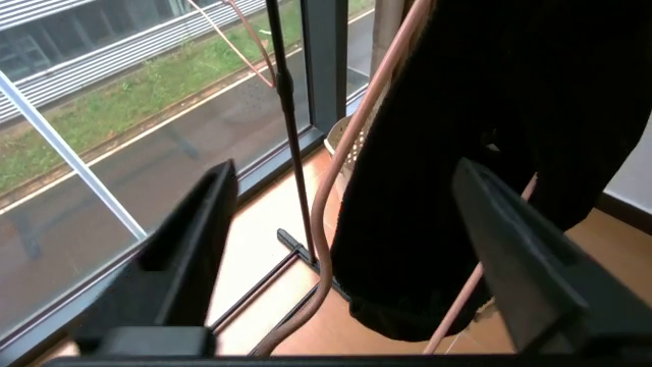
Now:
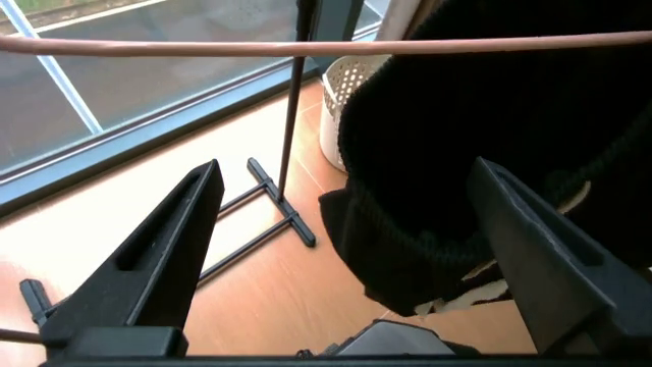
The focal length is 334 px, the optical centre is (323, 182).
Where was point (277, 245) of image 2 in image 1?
[319, 306]
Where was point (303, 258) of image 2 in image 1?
[346, 315]
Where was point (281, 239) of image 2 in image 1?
[322, 299]
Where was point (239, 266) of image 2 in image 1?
[288, 335]
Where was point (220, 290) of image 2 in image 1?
hidden
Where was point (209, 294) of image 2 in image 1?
out of view
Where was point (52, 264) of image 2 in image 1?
out of view
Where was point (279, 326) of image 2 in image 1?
out of view
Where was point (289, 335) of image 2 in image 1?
out of view
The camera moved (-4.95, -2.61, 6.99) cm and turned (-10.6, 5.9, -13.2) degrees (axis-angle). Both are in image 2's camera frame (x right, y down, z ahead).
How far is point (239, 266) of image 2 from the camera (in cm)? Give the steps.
In image 1: (288, 335)
Lens distortion: small
Corrected for the turn = (288, 335) rotated by (10.6, -5.9, 13.2) degrees = (230, 253)
Disparity in y = 253 − 266 = -13 px
Pixels from centre = 253 − 182 = 71 px
Depth = (focal length × move down − pixels from centre × move ahead) / disparity = (334 × (-2.61) − 71 × 6.99) / (-13) = (-871.74 − 496.29) / (-13) = -1368.03 / (-13) = 105.2 cm
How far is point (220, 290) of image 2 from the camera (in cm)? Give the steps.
In image 1: hidden, so can't triangulate
Depth ≈ 103.0 cm
